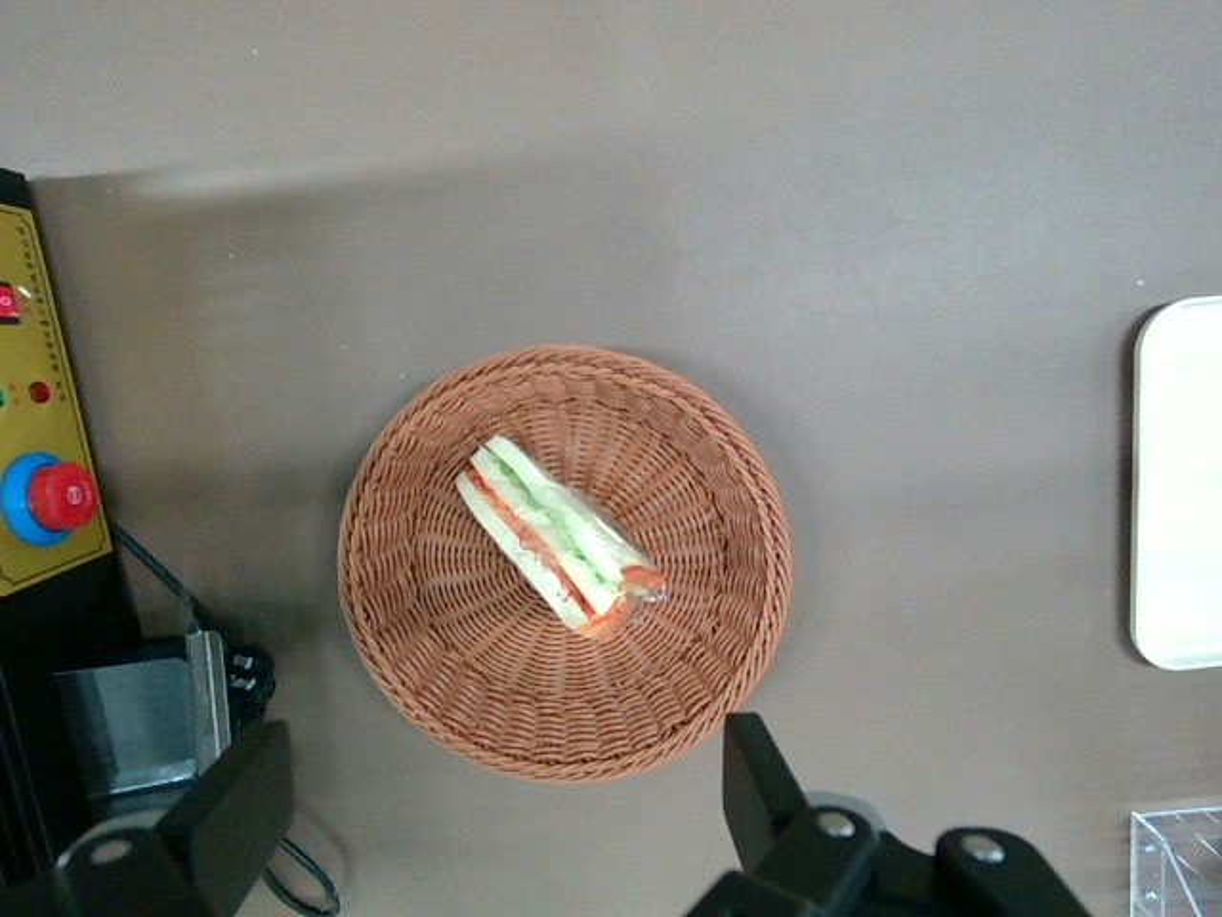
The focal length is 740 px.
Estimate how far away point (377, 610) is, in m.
0.495
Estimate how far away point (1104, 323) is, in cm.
50.5
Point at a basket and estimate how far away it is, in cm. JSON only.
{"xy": [461, 644], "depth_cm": 53.1}
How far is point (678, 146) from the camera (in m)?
0.486
